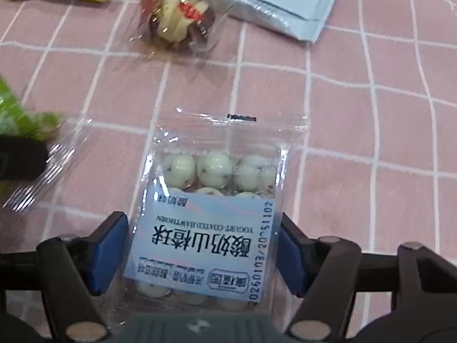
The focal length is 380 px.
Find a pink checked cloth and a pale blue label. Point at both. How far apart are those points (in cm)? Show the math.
Pink checked cloth: pixel (453, 88), depth ≈ 19.7 cm
Pale blue label: pixel (200, 244), depth ≈ 12.3 cm
Offset across the image ≈ 16.8 cm
Depth offset = 19.7 − 12.3 = 7.4 cm
Distance = √(offset across the image² + depth offset²) = √(16.8² + 7.4²) = 18.4 cm
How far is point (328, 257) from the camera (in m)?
0.085
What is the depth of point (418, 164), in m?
0.174
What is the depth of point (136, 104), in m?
0.192
